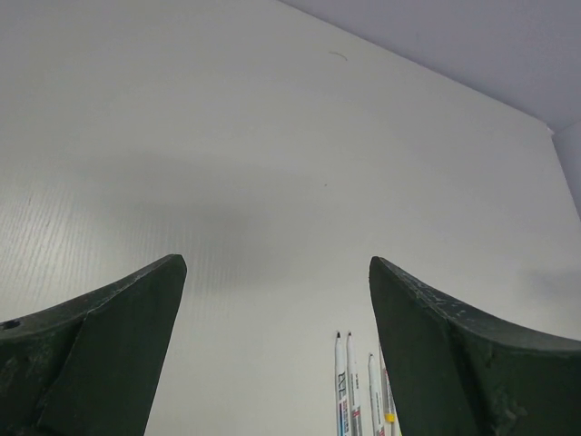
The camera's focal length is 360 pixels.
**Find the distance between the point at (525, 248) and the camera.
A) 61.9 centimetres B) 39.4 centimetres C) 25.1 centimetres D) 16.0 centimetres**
A

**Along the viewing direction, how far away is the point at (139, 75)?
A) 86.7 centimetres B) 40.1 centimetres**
B

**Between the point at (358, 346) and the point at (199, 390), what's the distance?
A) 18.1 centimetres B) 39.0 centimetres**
A

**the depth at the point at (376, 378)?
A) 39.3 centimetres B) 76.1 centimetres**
A

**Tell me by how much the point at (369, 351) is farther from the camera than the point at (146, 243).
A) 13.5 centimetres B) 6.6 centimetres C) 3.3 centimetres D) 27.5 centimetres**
B

